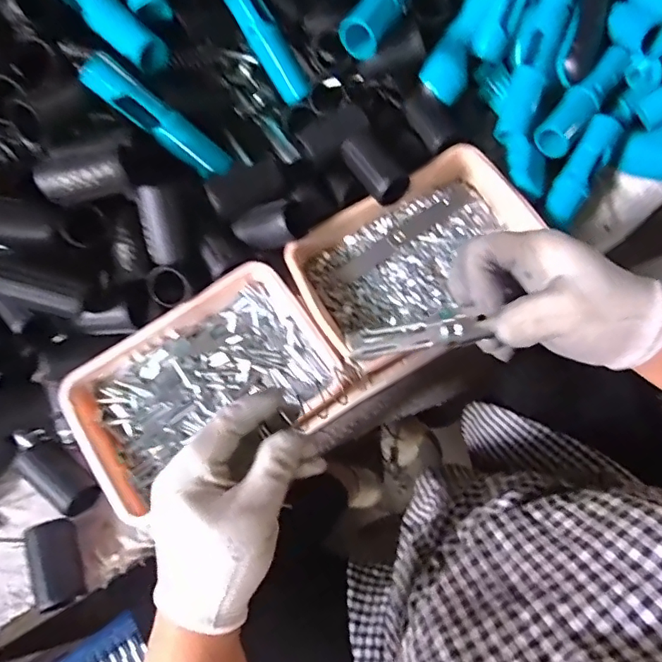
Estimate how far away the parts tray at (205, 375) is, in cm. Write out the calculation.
Edges: (89, 470), (307, 314)
Physical span ≈ 22.0 cm
Span in pixels = √((307 - 89)² + (470 - 314)²) = 268 px
Focal length ≈ 520 px
Depth = focal length × physical span / span in pixels = 520 × 22.0 / 268 = 42.7 cm
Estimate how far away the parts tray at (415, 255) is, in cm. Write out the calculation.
Edges: (313, 317), (522, 195)
Physical span ≈ 21.2 cm
Span in pixels = √((522 - 313)² + (317 - 195)²) = 242 px
Depth = focal length × physical span / span in pixels = 520 × 21.2 / 242 = 45.6 cm
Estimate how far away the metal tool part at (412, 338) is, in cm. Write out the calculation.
Edges: (347, 348), (490, 325)
Physical span ≈ 8.9 cm
Span in pixels = √((490 - 347)² + (348 - 325)²) = 145 px
Depth = focal length × physical span / span in pixels = 520 × 8.9 / 145 = 31.9 cm
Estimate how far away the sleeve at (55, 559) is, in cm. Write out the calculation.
Edges: (46, 522), (64, 608)
Physical span ≈ 6.7 cm
Span in pixels = √((64 - 46)² + (608 - 522)²) = 88 px
Depth = focal length × physical span / span in pixels = 520 × 6.7 / 88 = 39.6 cm
